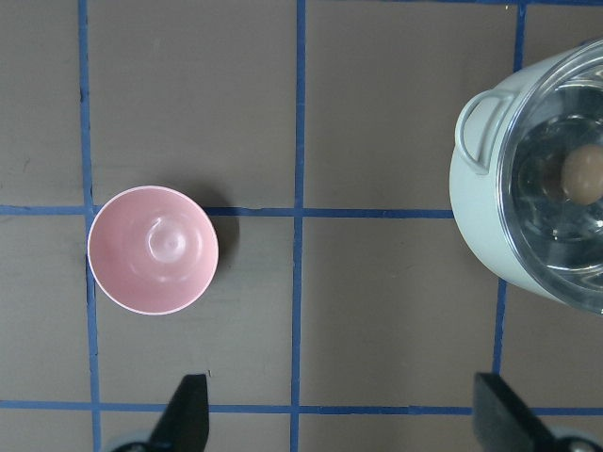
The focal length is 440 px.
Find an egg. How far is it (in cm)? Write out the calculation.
Pixel: (582, 165)
Edge pixels: (581, 146), (581, 204)
Size in the image = 204 - 146 = 58 px
True size ≈ 5.8 cm
Depth = focal length × true size / size in the image = 440 × 5.8 / 58 = 44.0 cm
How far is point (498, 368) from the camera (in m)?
0.520
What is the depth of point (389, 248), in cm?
50.4
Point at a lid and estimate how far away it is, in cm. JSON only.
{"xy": [549, 174], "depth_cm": 45.7}
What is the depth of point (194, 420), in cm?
12.9
